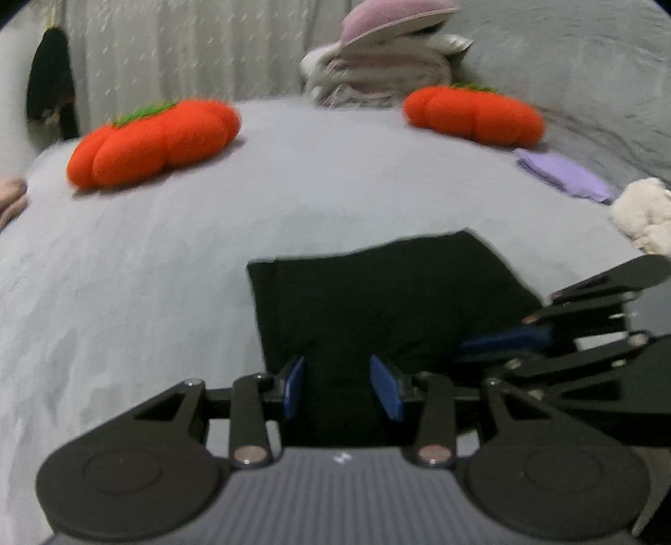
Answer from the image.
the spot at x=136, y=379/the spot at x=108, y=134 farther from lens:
The spot at x=108, y=134.
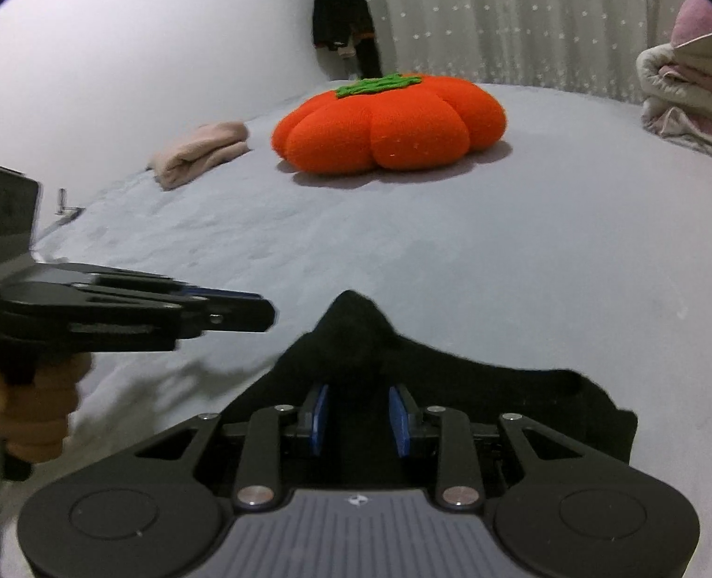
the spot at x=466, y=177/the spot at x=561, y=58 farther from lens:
The spot at x=561, y=58.
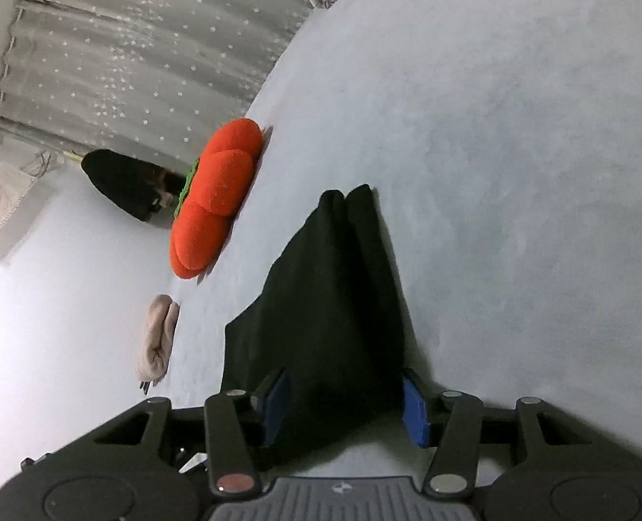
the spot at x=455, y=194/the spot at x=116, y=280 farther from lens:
The spot at x=116, y=280.
